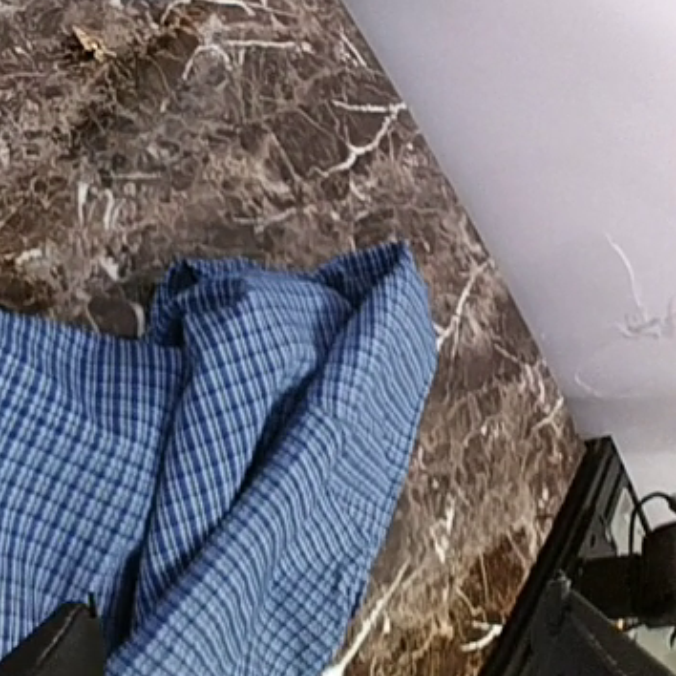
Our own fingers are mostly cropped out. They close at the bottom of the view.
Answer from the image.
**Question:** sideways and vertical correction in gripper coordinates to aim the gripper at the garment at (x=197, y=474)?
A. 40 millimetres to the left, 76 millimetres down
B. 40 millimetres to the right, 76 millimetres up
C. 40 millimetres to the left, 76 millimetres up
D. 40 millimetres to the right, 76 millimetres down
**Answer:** A

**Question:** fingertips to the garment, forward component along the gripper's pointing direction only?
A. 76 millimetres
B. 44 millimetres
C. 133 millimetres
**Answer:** C

